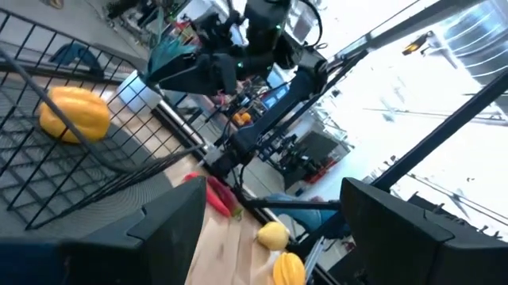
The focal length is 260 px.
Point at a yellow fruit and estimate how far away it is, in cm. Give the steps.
Pixel: (274, 233)
Opposite edges: (260, 229), (287, 242)
Size in pixels = √((287 - 260)² + (242 - 229)²) = 30 px
Actual size ≈ 7.9 cm
Depth = focal length × actual size / size in pixels = 260 × 7.9 / 30 = 68.5 cm
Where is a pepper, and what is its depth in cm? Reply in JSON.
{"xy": [214, 201], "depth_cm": 61.0}
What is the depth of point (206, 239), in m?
0.48
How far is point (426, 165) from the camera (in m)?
3.91
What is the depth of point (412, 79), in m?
3.78
